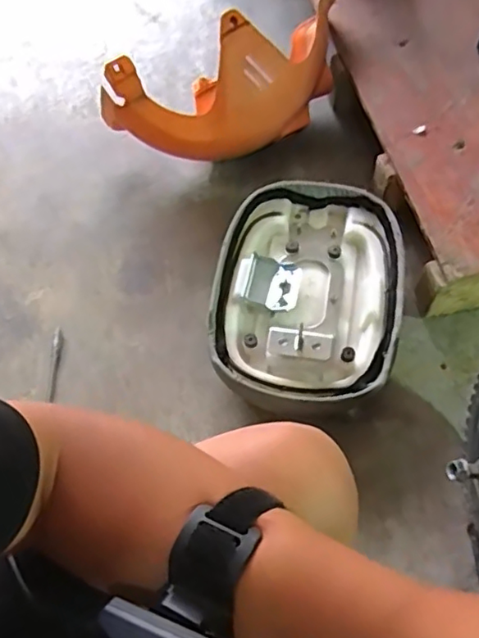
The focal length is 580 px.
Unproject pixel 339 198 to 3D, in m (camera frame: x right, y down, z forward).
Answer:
(0.159, -0.191, 0.947)

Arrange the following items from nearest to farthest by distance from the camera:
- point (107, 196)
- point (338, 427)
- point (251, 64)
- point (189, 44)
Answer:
point (338, 427) → point (251, 64) → point (107, 196) → point (189, 44)

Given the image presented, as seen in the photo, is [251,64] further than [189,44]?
No

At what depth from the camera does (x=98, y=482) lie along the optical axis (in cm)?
29.8

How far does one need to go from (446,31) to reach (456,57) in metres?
0.077

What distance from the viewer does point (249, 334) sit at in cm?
86.9

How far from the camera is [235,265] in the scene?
0.888m

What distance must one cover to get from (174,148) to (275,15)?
1.704ft

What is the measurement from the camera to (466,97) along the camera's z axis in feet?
3.395

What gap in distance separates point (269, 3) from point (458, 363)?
3.044ft

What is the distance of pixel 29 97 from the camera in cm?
121.1

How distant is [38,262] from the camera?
1018 millimetres

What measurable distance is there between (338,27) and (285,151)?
24.3 cm

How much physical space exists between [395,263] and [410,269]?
91mm

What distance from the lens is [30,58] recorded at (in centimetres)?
127.7

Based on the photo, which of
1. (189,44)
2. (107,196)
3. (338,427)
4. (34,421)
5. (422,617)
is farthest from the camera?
(189,44)

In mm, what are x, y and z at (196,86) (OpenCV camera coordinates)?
(-85, -454, 1176)

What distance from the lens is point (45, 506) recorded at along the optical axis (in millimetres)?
302

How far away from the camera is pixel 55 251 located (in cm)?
103.7

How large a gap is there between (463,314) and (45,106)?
906 mm

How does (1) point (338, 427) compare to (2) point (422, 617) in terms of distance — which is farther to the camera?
(1) point (338, 427)

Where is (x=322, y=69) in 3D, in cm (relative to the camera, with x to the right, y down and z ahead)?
(15.0, -45.0, 108.9)
